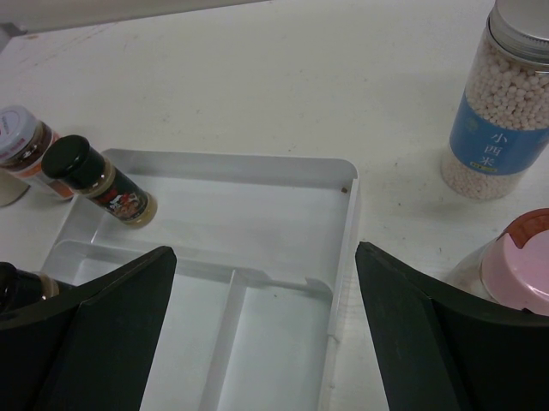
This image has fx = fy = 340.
How wide is the black-capped bottle at (x=71, y=162), so I know how far to open the claw?
Answer:
roughly 35 millimeters
how long the black-capped bottle at (x=71, y=162) in real life
Answer:
roughly 108 millimeters
What depth would a depth sensor at the camera report for the tray at (x=260, y=229)?
Answer:
roughly 307 millimeters
Give me the depth of the black-capped bottle at (x=71, y=162).
Answer:
roughly 253 millimeters
